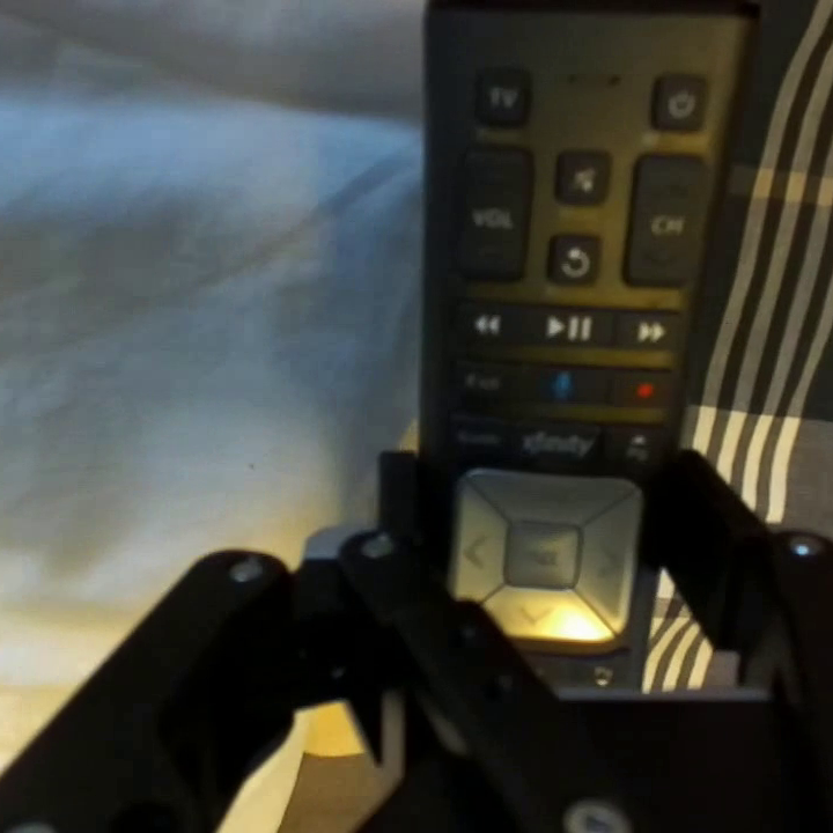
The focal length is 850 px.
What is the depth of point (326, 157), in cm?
19.2
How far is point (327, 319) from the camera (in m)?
0.206
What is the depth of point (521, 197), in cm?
13.3
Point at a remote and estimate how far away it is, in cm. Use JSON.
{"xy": [576, 96], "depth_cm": 12.8}
